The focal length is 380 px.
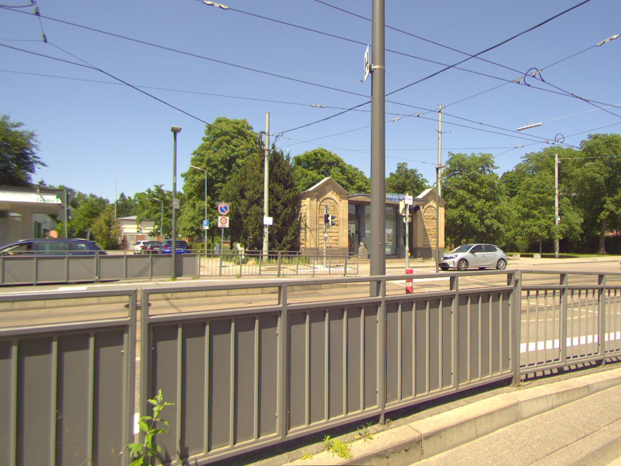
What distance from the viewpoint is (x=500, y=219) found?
3213 centimetres

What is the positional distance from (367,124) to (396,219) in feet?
85.0

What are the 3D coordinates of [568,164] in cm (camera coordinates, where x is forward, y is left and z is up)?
(4522, -3180, 809)

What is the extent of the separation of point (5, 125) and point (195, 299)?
26.9 meters

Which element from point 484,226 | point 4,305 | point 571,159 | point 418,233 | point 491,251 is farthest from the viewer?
point 571,159

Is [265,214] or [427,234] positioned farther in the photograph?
[427,234]

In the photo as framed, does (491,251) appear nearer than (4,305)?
No

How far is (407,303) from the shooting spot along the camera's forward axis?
913 cm

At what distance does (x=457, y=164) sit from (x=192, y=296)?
29.5 metres

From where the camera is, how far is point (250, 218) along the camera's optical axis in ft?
76.5

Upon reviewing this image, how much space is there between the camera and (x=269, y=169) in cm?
2432

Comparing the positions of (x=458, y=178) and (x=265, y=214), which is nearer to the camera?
(x=265, y=214)

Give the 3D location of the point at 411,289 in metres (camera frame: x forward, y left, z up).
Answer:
(11.61, -3.11, -1.66)

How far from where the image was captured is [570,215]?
37.7 metres

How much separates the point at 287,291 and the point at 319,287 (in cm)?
115

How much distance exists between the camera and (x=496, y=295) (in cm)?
1012

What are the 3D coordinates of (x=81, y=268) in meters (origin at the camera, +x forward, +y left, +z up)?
(11.45, 6.57, -0.98)

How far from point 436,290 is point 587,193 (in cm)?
4427

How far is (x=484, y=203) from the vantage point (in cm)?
3070

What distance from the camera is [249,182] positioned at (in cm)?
2370

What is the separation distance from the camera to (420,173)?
40443mm

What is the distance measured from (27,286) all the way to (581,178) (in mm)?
50892

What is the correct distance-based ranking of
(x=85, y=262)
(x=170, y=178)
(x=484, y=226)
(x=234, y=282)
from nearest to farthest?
(x=234, y=282) → (x=85, y=262) → (x=170, y=178) → (x=484, y=226)
